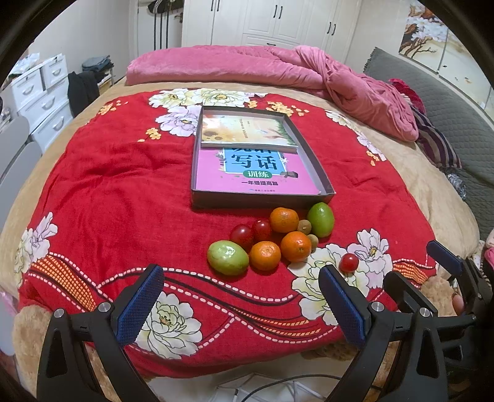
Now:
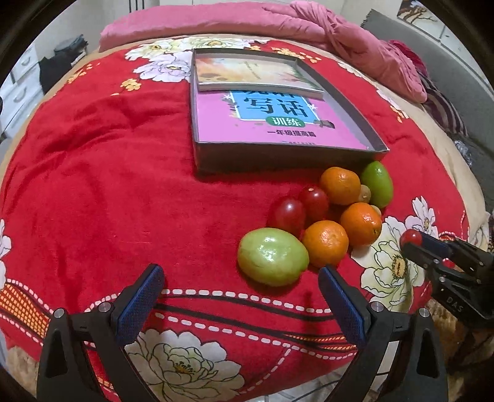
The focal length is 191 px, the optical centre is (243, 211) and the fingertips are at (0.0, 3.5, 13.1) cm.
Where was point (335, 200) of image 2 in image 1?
[276, 229]
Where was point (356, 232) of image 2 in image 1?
[288, 250]
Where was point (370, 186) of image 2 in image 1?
[311, 221]
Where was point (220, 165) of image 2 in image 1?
[205, 204]
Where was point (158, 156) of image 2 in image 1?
[169, 193]
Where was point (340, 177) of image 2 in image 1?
[280, 214]
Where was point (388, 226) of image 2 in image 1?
[328, 250]
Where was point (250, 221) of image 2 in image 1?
[218, 236]
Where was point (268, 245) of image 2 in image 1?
[223, 249]
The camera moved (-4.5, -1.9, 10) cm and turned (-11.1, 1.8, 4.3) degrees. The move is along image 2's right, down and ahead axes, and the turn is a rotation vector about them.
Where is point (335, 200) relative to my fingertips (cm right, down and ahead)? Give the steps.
Same point in image 1: (276, 229)
Lens distortion: too large to triangulate
Depth ~ 15.6 cm
Right of the camera ~ 8.2 cm
Down from the camera ~ -1.0 cm
Offset = (right, down, depth) - fingertips = (8.2, -1.0, 15.6) - (0.0, 3.5, 13.1) = (8.2, -4.5, 2.5) cm
Between the fingers? no
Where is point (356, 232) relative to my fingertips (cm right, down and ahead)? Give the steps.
Same point in image 1: (288, 250)
Lens distortion: too large to triangulate
Depth ~ 14.0 cm
Right of the camera ~ 9.6 cm
Down from the camera ~ 1.7 cm
Offset = (right, down, depth) - fingertips = (9.6, 1.7, 14.0) - (0.0, 3.5, 13.1) = (9.6, -1.8, 0.9) cm
Between the fingers? no
